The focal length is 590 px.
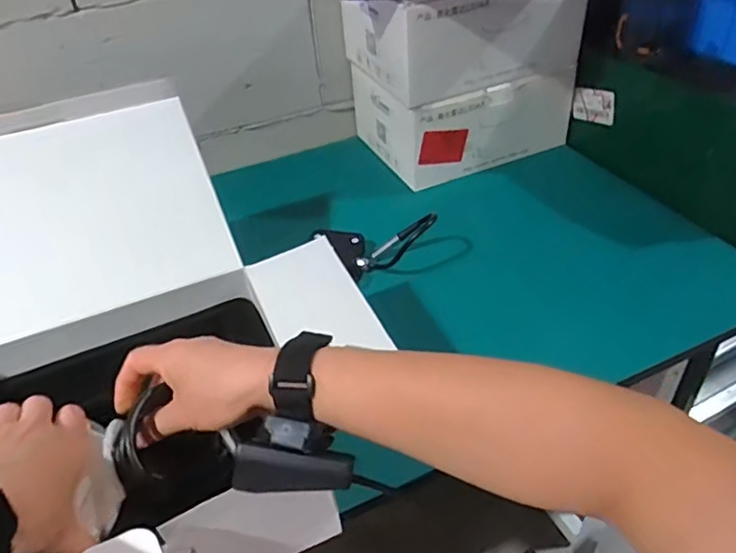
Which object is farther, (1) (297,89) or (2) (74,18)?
(1) (297,89)

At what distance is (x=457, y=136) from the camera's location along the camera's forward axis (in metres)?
0.816

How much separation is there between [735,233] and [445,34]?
450mm

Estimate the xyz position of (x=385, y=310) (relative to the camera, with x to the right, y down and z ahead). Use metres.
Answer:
(0.020, 0.040, 0.693)

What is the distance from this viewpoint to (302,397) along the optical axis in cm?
35.0

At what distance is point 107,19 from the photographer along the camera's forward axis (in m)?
0.746

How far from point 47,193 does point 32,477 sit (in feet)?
1.008

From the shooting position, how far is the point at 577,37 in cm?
80.1

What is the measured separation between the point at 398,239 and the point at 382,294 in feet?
0.225

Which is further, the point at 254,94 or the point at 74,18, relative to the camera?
the point at 254,94

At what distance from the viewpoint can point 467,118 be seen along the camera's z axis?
805 mm

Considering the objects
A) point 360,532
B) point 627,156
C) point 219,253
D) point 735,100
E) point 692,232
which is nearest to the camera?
point 219,253

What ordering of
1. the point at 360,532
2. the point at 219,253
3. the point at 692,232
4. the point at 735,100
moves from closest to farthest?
the point at 219,253, the point at 735,100, the point at 692,232, the point at 360,532

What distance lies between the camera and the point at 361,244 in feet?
2.365

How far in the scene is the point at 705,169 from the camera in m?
0.737

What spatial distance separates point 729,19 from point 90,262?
84.8 cm

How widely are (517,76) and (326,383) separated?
1.957 ft

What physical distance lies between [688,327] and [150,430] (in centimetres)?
70.8

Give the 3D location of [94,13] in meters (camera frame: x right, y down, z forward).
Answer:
(-0.340, -0.327, 0.736)

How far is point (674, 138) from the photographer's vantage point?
76.6 centimetres

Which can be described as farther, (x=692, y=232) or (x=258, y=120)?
(x=258, y=120)

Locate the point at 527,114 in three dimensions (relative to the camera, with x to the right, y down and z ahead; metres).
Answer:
(0.229, -0.233, 0.850)

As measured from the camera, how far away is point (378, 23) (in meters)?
0.753
